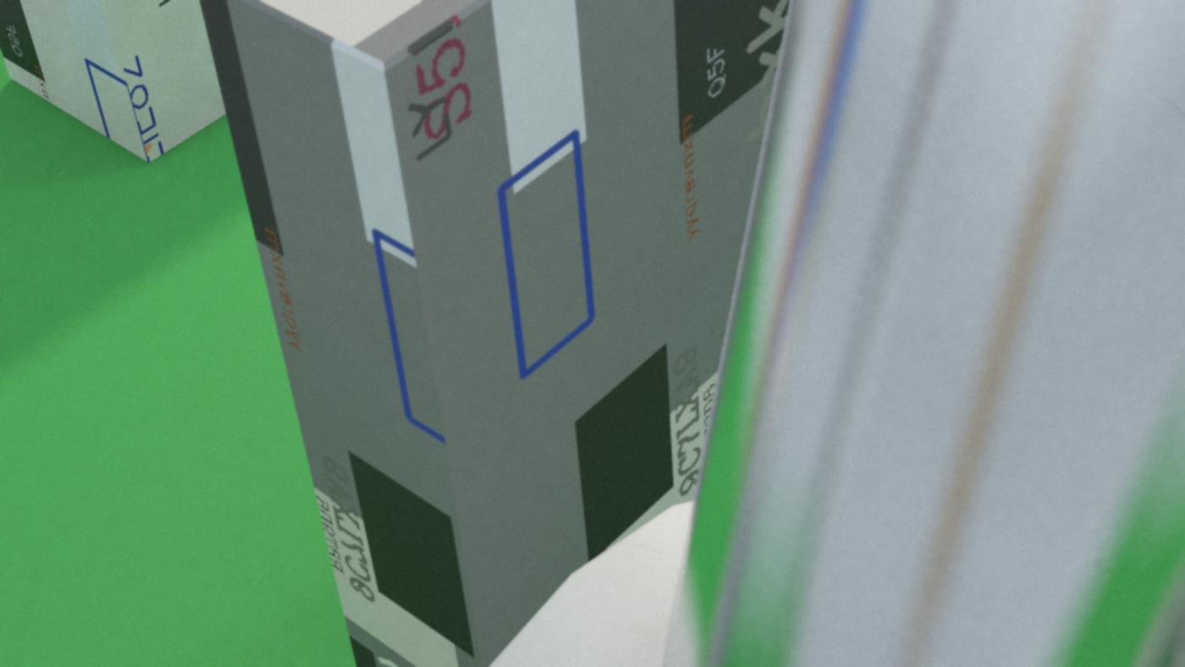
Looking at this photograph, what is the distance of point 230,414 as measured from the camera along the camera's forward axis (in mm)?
469

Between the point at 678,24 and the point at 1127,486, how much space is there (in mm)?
161

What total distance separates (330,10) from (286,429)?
202 mm

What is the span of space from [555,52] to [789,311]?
125 mm

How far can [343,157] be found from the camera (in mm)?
286

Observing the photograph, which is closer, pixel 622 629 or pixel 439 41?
pixel 622 629

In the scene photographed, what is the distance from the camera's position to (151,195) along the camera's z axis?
53.0cm

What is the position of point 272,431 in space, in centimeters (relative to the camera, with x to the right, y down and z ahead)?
(-7.4, 2.3, 46.4)

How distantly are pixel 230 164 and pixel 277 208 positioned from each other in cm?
23.5

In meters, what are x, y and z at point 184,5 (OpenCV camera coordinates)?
(-0.107, -0.086, 0.524)

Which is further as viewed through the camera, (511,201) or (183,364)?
(183,364)

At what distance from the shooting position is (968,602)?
17.8 cm

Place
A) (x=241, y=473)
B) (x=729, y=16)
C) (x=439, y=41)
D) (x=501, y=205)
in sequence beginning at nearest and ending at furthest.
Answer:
(x=439, y=41), (x=501, y=205), (x=729, y=16), (x=241, y=473)

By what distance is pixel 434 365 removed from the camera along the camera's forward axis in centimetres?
30.4

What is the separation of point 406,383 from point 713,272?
0.070 meters

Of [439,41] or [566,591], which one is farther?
[439,41]

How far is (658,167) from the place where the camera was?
12.95 inches

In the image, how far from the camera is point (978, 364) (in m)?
0.165

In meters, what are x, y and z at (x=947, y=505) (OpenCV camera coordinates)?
(0.031, 0.015, 0.173)

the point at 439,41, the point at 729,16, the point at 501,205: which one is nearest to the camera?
the point at 439,41

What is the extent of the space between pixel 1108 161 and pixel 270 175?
0.176 meters

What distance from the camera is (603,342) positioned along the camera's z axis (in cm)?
33.9

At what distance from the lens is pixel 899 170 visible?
0.161 meters
